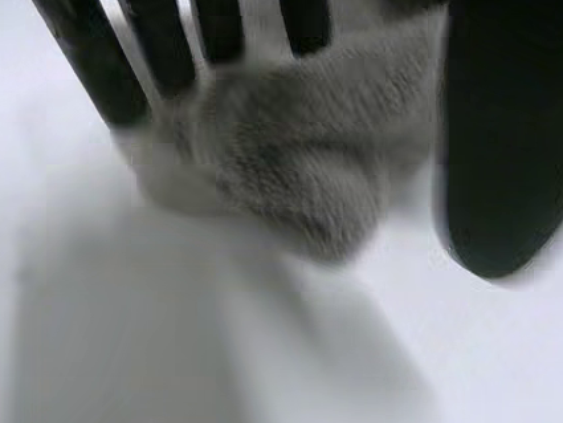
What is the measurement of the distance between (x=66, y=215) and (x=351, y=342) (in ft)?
0.623

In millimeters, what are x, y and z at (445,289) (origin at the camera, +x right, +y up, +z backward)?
(96, -46, -302)

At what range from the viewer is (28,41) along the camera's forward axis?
0.437m

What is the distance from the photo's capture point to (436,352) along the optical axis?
0.278 meters

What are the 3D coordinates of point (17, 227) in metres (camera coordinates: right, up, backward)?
(-0.160, -0.009, -0.321)

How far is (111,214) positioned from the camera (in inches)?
12.98

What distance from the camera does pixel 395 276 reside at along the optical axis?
30.7 centimetres

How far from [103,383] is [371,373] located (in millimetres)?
135

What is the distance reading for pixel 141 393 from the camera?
262mm

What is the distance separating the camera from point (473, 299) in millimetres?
298

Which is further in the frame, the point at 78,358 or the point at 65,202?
the point at 65,202

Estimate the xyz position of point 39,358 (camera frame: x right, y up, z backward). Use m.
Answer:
(-0.123, -0.075, -0.271)

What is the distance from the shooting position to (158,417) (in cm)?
25.5

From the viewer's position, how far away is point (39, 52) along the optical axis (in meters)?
0.429

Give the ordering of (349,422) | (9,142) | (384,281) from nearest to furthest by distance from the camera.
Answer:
(349,422) → (384,281) → (9,142)

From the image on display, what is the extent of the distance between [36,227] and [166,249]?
82 mm

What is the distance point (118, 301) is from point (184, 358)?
0.051 m

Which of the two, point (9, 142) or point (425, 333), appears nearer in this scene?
point (425, 333)

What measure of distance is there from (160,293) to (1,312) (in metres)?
0.084

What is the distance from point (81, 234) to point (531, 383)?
0.268m

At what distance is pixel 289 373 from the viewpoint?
270mm

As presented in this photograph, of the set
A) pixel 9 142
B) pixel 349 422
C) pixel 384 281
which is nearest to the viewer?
pixel 349 422

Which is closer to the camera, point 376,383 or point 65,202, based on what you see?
point 376,383
